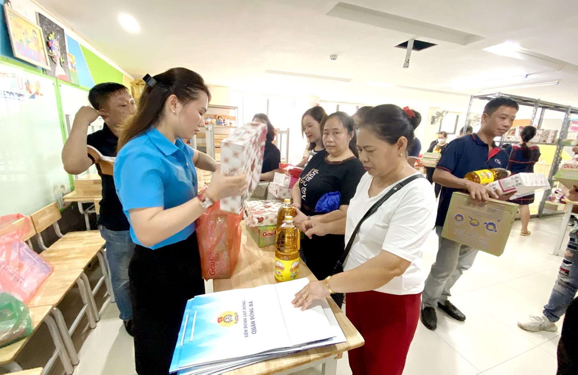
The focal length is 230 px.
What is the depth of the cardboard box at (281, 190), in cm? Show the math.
Endpoints: (267, 187), (291, 196)
Physical size: about 17.9 cm
Size in pixels = sqrt((291 - 267)^2 + (196 - 187)^2) = 26 px
Depth = focal length * physical size / size in pixels = 230 * 17.9 / 26 = 158.3 cm
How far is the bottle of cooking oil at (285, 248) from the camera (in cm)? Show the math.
Endpoints: (288, 214), (287, 281)
Physical size: about 26.1 cm
Size in pixels = sqrt((288 - 287)^2 + (281 - 214)^2) = 67 px
Depth = focal length * physical size / size in pixels = 230 * 26.1 / 67 = 89.6 cm
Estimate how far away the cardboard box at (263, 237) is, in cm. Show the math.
Endpoints: (246, 229), (276, 229)
Physical size: about 15.7 cm
Size in pixels = 276 - 246 = 30 px
Depth = focal length * physical size / size in pixels = 230 * 15.7 / 30 = 120.4 cm
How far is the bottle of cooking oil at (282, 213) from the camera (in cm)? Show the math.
Endpoints: (292, 200), (276, 227)
Physical size: about 15.6 cm
Size in pixels = sqrt((292 - 276)^2 + (227 - 200)^2) = 31 px
Depth = focal length * physical size / size in pixels = 230 * 15.6 / 31 = 115.7 cm
